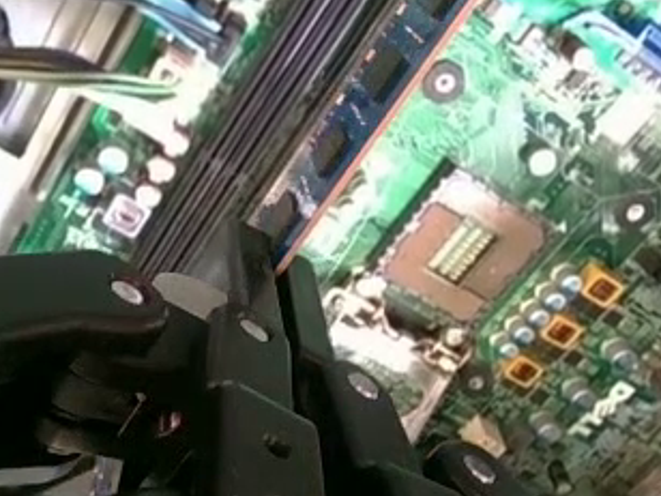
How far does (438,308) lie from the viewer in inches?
11.05

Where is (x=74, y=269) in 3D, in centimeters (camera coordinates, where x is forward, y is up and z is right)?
(10.6, -0.3, -3.3)

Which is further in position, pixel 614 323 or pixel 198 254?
pixel 614 323

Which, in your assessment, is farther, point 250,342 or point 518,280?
point 518,280

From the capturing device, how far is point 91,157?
24.4cm

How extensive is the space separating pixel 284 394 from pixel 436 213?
0.164 metres

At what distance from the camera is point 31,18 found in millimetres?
239

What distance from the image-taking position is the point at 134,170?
24.4cm

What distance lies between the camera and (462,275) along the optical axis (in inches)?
10.90

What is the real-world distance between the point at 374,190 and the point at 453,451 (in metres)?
0.149

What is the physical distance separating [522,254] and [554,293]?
0.059 feet

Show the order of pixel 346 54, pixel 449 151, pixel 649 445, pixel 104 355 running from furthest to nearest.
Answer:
pixel 649 445
pixel 449 151
pixel 346 54
pixel 104 355

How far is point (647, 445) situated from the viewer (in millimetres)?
321

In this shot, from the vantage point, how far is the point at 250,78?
235mm

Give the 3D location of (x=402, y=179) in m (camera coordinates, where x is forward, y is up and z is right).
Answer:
(0.261, 0.020, 0.021)

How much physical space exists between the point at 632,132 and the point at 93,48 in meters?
0.158

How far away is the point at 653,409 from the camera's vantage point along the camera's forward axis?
313 mm

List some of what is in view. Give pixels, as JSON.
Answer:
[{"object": "ram", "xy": [406, 59]}]
